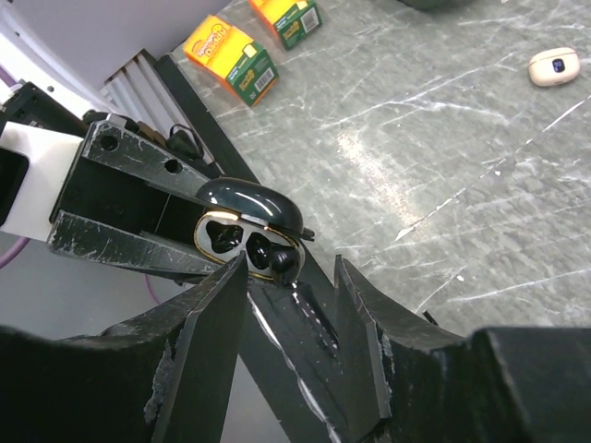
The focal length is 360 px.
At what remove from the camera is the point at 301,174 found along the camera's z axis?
529mm

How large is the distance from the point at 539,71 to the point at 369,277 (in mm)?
338

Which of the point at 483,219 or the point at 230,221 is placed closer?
the point at 230,221

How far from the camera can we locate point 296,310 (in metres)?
0.48

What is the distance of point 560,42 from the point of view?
47.4 centimetres

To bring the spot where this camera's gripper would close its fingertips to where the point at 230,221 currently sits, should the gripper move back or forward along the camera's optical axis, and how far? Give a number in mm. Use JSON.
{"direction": "forward", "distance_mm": 25}

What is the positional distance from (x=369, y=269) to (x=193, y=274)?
318 millimetres

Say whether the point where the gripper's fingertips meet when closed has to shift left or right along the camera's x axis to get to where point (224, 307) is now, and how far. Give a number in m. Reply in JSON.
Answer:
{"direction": "left", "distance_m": 0.017}

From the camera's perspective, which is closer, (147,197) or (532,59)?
(147,197)

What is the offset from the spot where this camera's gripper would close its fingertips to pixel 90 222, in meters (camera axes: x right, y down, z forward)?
(-0.102, -0.017, 0.032)

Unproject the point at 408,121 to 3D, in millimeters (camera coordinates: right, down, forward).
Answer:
(148, -137, 504)

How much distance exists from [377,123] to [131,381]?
0.51 m

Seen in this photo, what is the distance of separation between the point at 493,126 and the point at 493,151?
0.04 m

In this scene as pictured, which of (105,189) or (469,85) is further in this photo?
(469,85)

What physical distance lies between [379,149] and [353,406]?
1.479ft

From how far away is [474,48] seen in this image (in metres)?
0.50

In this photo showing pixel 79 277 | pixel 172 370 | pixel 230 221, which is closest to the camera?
pixel 172 370

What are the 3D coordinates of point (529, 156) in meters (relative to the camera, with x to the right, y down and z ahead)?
(0.287, -0.079, 0.453)

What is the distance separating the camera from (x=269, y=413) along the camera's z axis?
0.46 meters

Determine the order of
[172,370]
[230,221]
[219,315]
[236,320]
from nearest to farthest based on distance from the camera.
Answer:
[172,370] < [219,315] < [236,320] < [230,221]

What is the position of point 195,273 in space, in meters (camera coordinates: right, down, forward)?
(-0.056, 0.028, 0.190)

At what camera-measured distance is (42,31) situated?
551 millimetres

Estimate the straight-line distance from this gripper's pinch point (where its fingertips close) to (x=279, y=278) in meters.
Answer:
0.02

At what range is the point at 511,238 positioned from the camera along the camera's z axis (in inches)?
17.24

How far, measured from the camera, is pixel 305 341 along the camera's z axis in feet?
1.55

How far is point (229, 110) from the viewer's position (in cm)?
58.7

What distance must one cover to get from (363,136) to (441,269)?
21.2cm
